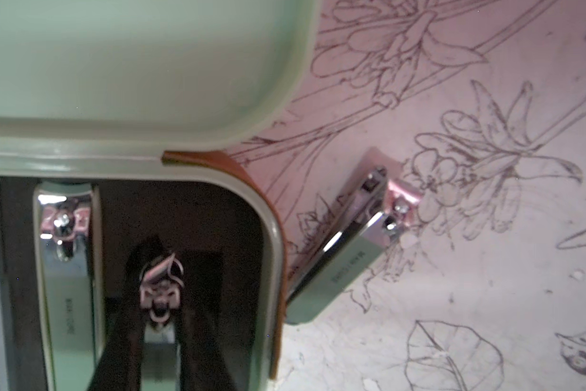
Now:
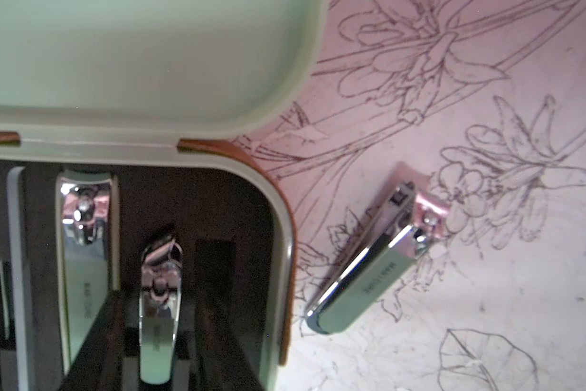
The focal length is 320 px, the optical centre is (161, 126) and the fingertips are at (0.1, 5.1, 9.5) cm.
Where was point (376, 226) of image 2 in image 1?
[346, 213]
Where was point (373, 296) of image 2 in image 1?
[341, 286]
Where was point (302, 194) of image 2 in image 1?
[272, 178]
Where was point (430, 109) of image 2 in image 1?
[406, 92]
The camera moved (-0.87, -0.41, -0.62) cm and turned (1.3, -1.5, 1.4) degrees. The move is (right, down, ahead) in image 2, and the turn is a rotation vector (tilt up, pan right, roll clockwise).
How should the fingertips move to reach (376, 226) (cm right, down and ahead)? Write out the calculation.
Same point in image 1: (346, 213)
Lens distortion: small
With the camera's turn undone = (346, 213) rotated by (-1.3, 1.5, -1.4) degrees = (361, 218)
Shift in x = 361 − 376 = -15 px
Pixels from centre = 361 − 161 = 200 px
Depth = (focal length × move right − pixels from centre × move ahead) / shift = (320 × (-0.87) − 200 × (-0.62)) / (-15) = (-278.4 − (-124)) / (-15) = -154.4 / (-15) = 10.3 cm
Right of the camera ≈ 6.9 cm
Down from the camera ≈ 3.0 cm
From the fingertips = (right, down, depth) − fingertips = (6.9, 3.0, 10.3) − (0.1, 5.1, 9.5) = (6.8, -2.1, 0.8) cm
Would closing now pinch that exact spot? no
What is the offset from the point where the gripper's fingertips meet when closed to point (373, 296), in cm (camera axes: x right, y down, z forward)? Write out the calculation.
Same point in image 1: (341, 286)
Lens distortion: small
With the camera's turn undone = (341, 286) rotated by (-1.3, 1.5, -1.4) degrees = (358, 293)
Shift in x = 358 − 373 = -15 px
Pixels from centre = 358 − 161 = 197 px
Depth = (focal length × move right − pixels from centre × move ahead) / shift = (320 × (-0.87) − 197 × (-0.62)) / (-15) = (-278.4 − (-122.14)) / (-15) = -156.26 / (-15) = 10.4 cm
Right of the camera ≈ 6.9 cm
Down from the camera ≈ 5.2 cm
From the fingertips = (right, down, depth) − fingertips = (6.9, 5.2, 10.4) − (0.1, 5.1, 9.5) = (6.8, 0.1, 0.9) cm
Would closing now pinch that exact spot? no
